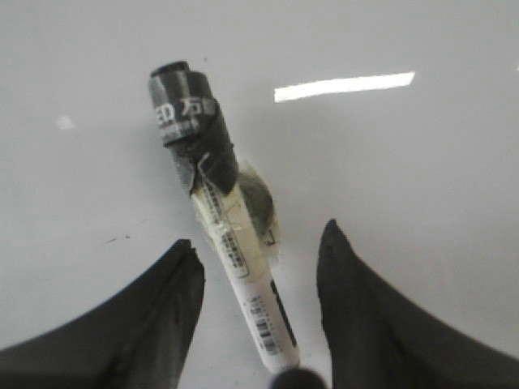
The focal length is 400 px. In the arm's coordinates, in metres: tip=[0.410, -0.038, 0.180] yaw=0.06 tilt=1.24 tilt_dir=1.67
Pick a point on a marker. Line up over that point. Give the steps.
Marker: at (231, 198)
Spot straight below the gripper: (267, 360)
Error right in the picture ≈ -0.008 m
Error up in the picture ≈ 0.029 m
Picture right, in the arm's axes = (cos(yaw), sin(yaw)) = (cos(0.06), sin(0.06)) = (0.998, 0.060)
Picture up, in the arm's axes = (-sin(yaw), cos(yaw)) = (-0.060, 0.998)
Move = error right × picture right + error up × picture up = -0.008 × (0.998, 0.060) + 0.029 × (-0.060, 0.998) = (-0.010, 0.028) m
Goal = tip + move = (0.410, -0.038) + (-0.010, 0.028) = (0.400, -0.010) m
Length of the move = √((-0.010)² + 0.028²) = 0.030 m
Lined up to begin with (within 0.02 m)? 0.030 ≥ 0.02, so no
